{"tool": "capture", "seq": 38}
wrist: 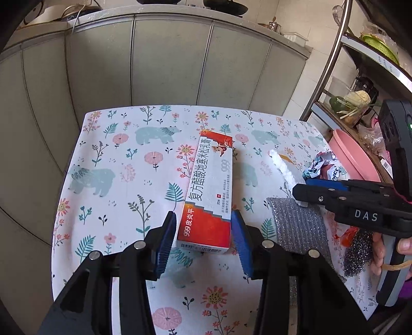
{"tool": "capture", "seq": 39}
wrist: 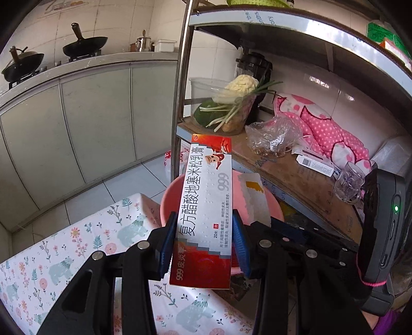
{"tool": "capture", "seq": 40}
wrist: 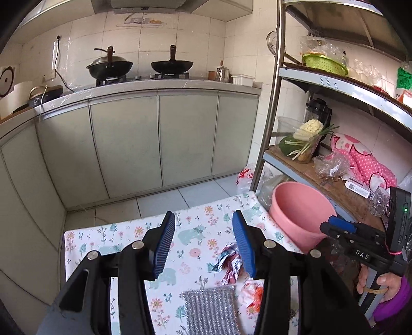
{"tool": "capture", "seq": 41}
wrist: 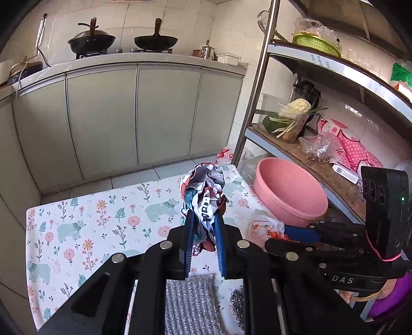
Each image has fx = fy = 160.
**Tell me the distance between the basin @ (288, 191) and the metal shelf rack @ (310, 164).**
about 124mm

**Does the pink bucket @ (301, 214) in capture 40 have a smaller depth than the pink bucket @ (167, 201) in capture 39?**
no

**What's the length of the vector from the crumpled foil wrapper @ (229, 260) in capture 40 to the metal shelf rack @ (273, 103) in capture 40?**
about 615mm

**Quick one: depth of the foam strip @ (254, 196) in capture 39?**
about 192mm

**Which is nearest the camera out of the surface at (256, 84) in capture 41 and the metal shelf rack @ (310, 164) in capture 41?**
the metal shelf rack @ (310, 164) in capture 41

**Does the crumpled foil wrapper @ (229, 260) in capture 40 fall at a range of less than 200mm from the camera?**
no

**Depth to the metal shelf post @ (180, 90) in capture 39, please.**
about 457mm

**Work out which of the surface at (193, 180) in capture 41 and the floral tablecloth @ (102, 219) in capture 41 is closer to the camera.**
the surface at (193, 180) in capture 41

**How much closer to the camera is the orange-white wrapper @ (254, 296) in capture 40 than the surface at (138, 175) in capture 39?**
835mm

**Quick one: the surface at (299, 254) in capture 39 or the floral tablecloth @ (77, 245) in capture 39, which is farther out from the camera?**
the floral tablecloth @ (77, 245) in capture 39

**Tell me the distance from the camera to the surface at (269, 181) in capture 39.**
about 368mm

